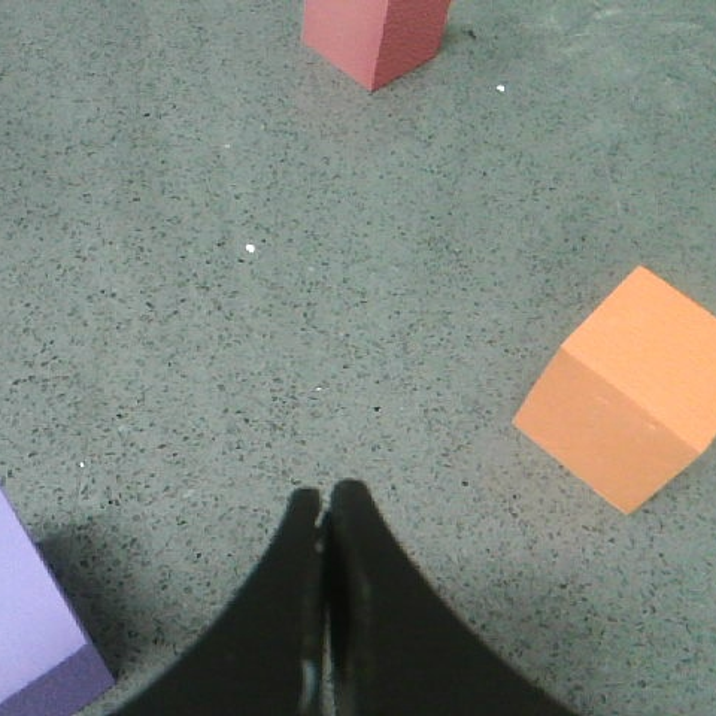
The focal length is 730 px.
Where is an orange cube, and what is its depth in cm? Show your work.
Position in the image: (637, 391)
Endpoints: (578, 476), (699, 304)
Size in the image = √((699 - 578)² + (476 - 304)²) = 210 px
Actual size ≈ 8.4 cm
Distance from the camera = focal length × actual size / size in the image = 730 × 8.4 / 210 = 29.2 cm
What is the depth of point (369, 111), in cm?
43.2
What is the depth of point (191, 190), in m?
0.379
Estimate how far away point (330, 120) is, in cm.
42.3
